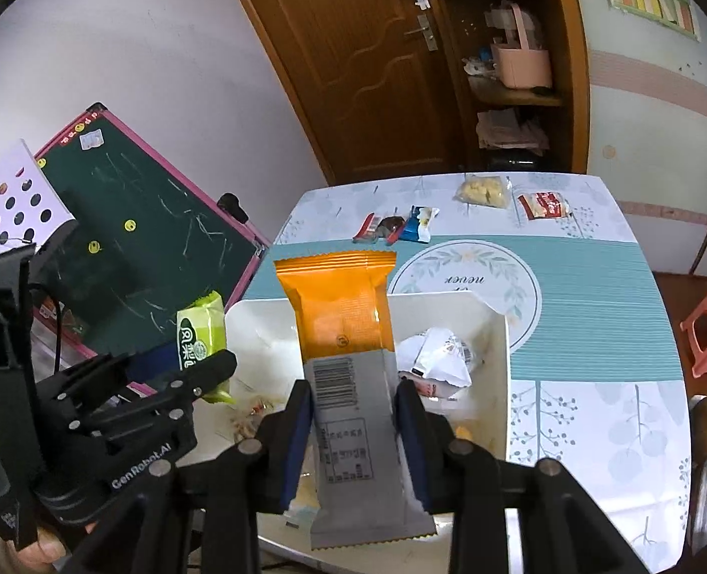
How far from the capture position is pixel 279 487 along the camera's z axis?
61 millimetres

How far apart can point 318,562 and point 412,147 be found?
1.697 m

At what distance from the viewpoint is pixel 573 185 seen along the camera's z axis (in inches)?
17.08

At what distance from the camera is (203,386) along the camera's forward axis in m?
0.150

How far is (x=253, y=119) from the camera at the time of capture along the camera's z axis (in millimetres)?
1196

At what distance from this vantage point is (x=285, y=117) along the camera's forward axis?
1400mm

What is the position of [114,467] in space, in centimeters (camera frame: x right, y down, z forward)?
(-9.1, 6.5, 7.3)

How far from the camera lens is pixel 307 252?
1.730 feet

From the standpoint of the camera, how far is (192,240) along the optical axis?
68.0cm

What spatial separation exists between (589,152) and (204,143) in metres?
1.324

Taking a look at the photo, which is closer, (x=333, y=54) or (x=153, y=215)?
(x=153, y=215)

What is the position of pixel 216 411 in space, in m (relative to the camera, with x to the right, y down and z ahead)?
(-0.164, 0.145, 0.316)

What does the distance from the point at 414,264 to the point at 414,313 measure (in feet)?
0.476

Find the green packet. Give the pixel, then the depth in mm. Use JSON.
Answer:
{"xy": [202, 340], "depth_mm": 173}

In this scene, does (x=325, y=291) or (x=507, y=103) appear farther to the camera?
(x=507, y=103)

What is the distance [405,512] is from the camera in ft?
0.280

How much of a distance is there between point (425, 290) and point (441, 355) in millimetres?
164

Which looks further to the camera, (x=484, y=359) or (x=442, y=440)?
(x=484, y=359)
